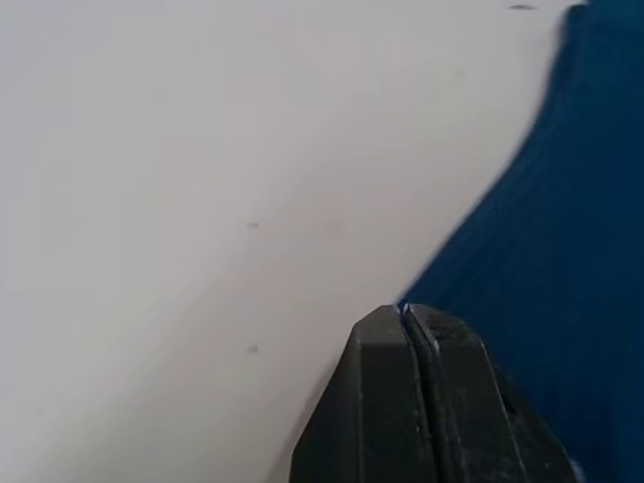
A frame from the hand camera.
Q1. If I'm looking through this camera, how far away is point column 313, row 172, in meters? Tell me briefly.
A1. Close to 0.128 m.

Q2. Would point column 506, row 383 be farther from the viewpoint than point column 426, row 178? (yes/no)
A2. no

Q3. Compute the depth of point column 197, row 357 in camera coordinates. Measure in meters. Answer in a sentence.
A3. I'd say 0.100 m.

